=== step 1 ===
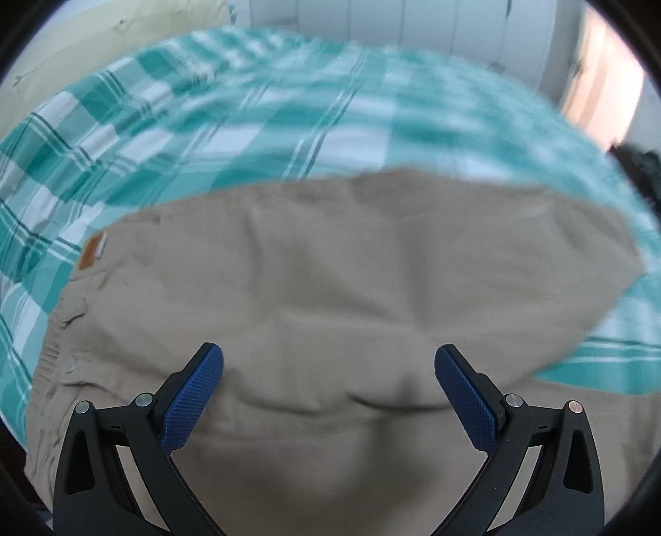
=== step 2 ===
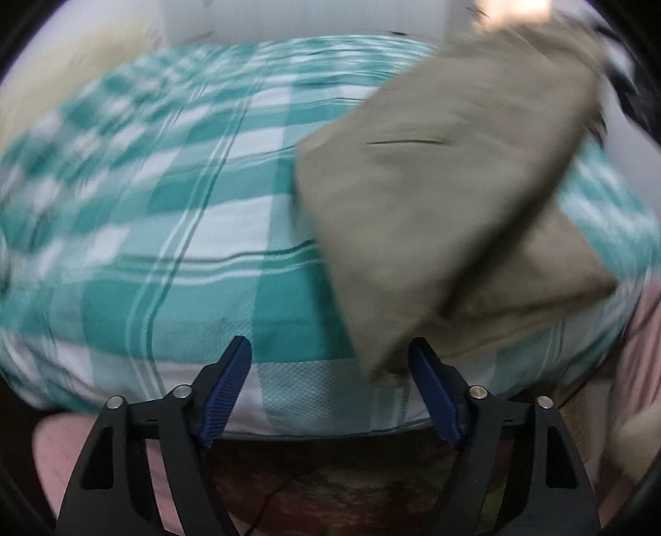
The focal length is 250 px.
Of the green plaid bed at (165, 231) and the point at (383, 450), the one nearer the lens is the green plaid bed at (165, 231).
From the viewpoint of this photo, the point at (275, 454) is 48 cm away.
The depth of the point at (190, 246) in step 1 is 20 cm.
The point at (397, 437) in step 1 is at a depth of 12 cm.
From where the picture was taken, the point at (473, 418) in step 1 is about 7 cm away.
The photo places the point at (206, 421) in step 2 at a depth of 6 cm.
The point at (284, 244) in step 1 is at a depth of 20 cm.
